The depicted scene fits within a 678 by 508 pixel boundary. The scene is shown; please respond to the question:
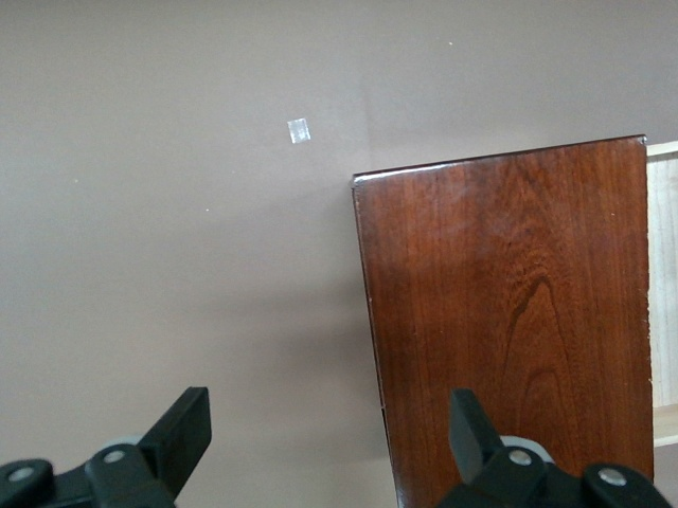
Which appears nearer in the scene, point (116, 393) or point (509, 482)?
point (509, 482)

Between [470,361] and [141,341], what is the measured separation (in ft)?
1.516

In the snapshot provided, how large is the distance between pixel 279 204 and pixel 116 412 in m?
0.397

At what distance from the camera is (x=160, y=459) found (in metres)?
0.117

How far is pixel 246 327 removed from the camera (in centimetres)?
59.0

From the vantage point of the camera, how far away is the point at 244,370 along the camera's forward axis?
60.0 centimetres

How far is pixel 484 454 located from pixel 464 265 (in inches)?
10.67

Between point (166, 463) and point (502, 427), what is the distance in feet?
1.184

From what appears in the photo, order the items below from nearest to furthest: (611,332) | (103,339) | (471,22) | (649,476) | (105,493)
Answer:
(105,493) → (611,332) → (649,476) → (471,22) → (103,339)

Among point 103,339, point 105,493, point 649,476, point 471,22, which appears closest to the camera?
point 105,493

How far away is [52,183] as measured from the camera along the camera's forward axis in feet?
1.826

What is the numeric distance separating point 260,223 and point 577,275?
387 mm

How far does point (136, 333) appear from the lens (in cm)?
59.0

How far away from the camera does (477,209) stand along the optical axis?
362 millimetres

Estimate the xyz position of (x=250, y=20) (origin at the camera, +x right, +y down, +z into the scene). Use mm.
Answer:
(-119, -308, 527)

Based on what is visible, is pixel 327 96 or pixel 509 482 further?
pixel 327 96

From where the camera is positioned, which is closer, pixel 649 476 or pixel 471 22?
pixel 649 476

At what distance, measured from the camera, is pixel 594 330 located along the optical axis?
1.256 ft

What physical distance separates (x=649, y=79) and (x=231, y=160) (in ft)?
1.864

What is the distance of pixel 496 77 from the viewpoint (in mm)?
540

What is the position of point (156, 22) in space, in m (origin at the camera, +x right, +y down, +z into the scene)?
(-0.241, -0.305, 0.526)

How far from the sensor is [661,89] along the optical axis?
0.543 meters

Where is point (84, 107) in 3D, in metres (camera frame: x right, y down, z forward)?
(-0.343, -0.201, 0.541)
